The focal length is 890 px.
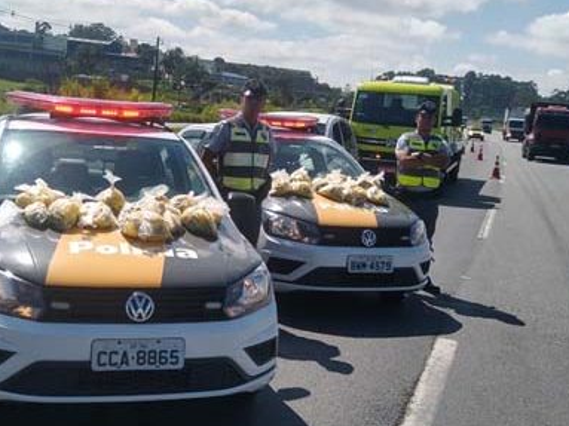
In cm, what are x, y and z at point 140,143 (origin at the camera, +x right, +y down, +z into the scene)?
(-98, -47, 599)

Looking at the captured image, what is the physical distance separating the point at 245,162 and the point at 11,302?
352 centimetres

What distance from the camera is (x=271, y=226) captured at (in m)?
7.66

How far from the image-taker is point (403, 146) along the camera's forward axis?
32.0ft

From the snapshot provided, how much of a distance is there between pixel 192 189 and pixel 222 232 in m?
0.78

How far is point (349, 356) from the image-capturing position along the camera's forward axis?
6.26 metres

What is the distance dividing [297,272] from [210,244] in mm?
2481

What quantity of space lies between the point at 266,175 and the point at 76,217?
291cm

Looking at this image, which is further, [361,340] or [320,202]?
[320,202]

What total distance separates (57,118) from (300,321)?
2.58 m

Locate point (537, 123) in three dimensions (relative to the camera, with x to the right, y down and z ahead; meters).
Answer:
(11.75, -4.15, 41.70)

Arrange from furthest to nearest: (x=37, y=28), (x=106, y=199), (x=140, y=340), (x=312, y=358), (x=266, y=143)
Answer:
1. (x=37, y=28)
2. (x=266, y=143)
3. (x=312, y=358)
4. (x=106, y=199)
5. (x=140, y=340)

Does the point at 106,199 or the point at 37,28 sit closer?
the point at 106,199

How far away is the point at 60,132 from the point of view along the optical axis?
5.75 metres

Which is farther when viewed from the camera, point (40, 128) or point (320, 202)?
point (320, 202)

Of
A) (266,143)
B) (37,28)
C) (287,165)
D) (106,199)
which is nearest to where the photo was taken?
(106,199)

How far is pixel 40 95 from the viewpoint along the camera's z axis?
632 cm

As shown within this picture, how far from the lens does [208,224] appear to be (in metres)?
5.06

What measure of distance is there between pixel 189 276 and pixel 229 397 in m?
0.64

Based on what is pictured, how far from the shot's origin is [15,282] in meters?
4.15

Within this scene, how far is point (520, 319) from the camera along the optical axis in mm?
7850

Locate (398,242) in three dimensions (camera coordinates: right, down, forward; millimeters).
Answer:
(975, 254, 7603)

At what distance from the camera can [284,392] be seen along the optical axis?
5357 millimetres
